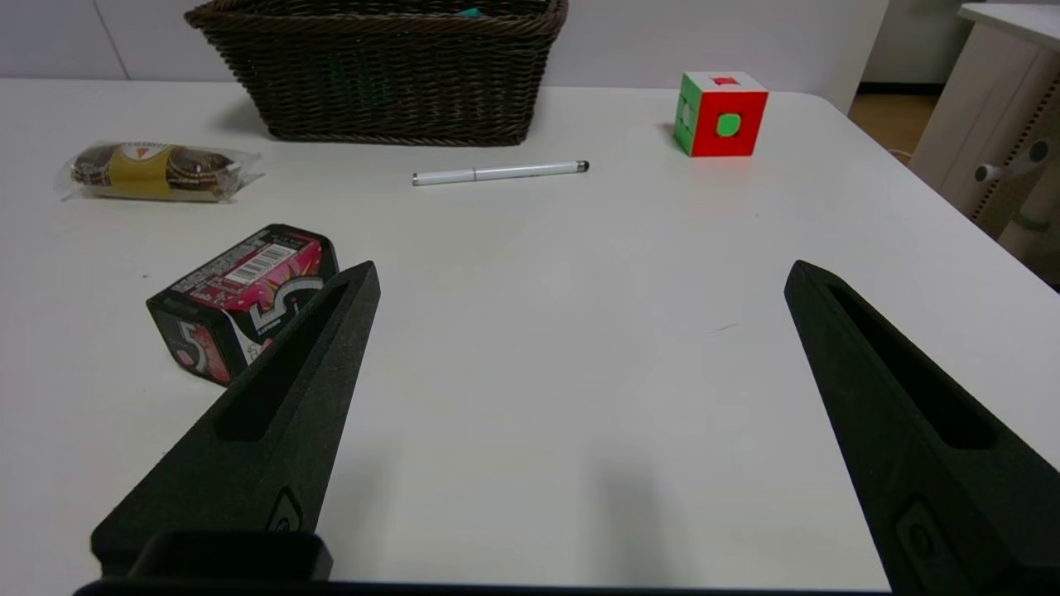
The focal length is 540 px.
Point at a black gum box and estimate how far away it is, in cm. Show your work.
Position in the image: (240, 298)
Edge pixels: (171, 354), (332, 246)
Span in pixels = sqrt((332 - 171)^2 + (354 - 246)^2) = 194 px
Real span ≈ 8.7 cm
Distance = focal length * real span / span in pixels = 540 * 8.7 / 194 = 24.2 cm
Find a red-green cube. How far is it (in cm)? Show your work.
Position in the image: (720, 114)
Edge pixels: (675, 114), (763, 116)
Span in pixels = sqrt((763 - 675)^2 + (116 - 114)^2) = 88 px
Real span ≈ 7.4 cm
Distance = focal length * real span / span in pixels = 540 * 7.4 / 88 = 45.4 cm
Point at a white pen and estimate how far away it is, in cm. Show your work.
Position in the image: (502, 172)
Edge pixels: (411, 180), (588, 166)
Span in pixels = sqrt((588 - 411)^2 + (180 - 166)^2) = 178 px
Real span ≈ 13.9 cm
Distance = focal length * real span / span in pixels = 540 * 13.9 / 178 = 42.2 cm
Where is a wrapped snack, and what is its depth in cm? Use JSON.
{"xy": [153, 170], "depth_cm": 36.9}
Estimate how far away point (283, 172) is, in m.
0.424
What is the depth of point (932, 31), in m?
2.716
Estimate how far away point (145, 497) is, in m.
0.068
